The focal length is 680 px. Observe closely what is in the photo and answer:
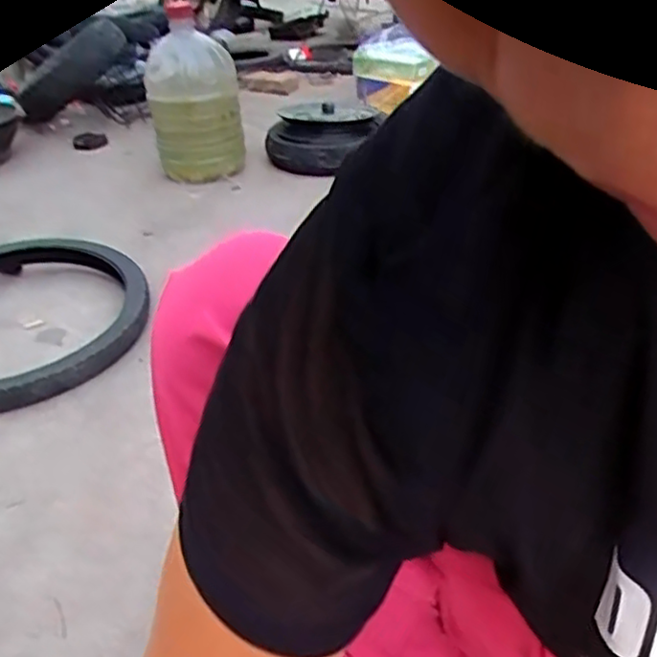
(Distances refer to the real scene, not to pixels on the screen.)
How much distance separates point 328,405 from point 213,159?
1.560 metres

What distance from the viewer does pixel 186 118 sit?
160.2 centimetres

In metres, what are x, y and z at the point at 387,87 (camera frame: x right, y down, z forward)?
(0.175, -0.714, 2.024)

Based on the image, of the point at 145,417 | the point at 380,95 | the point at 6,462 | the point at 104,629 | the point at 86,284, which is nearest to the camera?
the point at 104,629

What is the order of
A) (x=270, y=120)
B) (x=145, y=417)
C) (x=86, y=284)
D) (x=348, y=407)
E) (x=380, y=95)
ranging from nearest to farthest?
(x=348, y=407) → (x=145, y=417) → (x=86, y=284) → (x=380, y=95) → (x=270, y=120)

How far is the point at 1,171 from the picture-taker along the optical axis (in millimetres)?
2000

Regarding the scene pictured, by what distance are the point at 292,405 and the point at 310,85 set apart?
252.0cm

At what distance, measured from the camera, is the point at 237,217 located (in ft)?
5.439

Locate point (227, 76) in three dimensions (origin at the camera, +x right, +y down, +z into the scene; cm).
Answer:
(-24.8, -61.9, 167.5)

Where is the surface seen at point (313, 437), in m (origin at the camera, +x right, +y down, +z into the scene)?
(-0.005, 0.033, 0.209)

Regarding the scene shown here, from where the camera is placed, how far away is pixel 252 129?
80.81 inches

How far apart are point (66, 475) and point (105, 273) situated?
511 millimetres

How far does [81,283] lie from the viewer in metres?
1.282

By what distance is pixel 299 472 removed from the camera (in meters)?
0.215

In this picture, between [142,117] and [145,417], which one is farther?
[142,117]

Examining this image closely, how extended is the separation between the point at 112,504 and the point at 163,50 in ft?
3.787

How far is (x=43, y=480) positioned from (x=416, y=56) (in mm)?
1601

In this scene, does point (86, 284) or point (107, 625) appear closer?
point (107, 625)

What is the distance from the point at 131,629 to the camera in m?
0.704

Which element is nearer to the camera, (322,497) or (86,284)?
(322,497)

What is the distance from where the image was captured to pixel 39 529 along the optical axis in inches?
33.69

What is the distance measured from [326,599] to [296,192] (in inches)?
63.32

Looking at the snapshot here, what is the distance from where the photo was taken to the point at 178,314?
34.9cm
